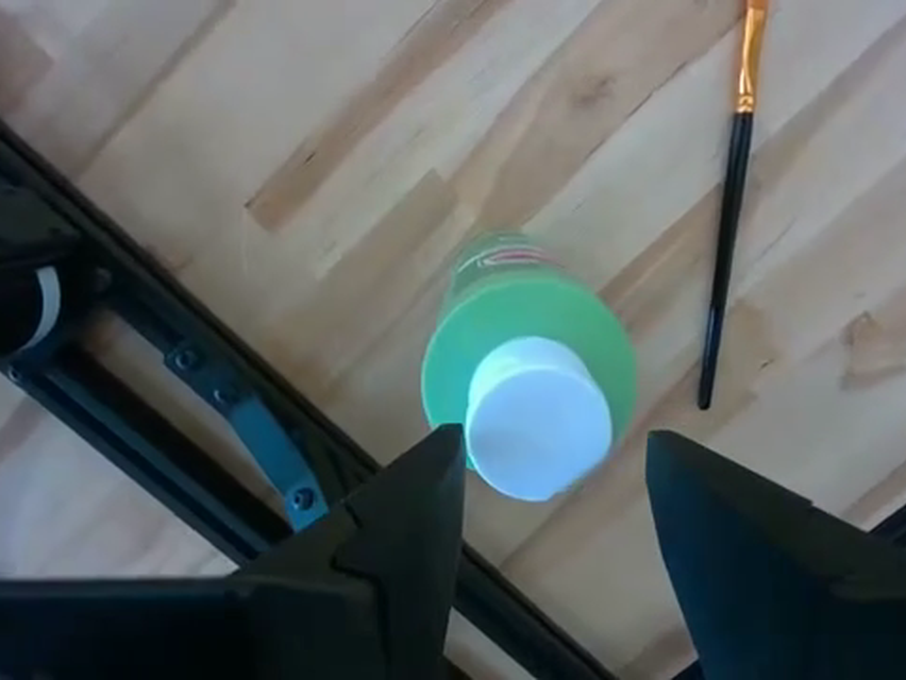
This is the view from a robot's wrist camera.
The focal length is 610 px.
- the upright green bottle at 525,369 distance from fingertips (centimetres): 1.7
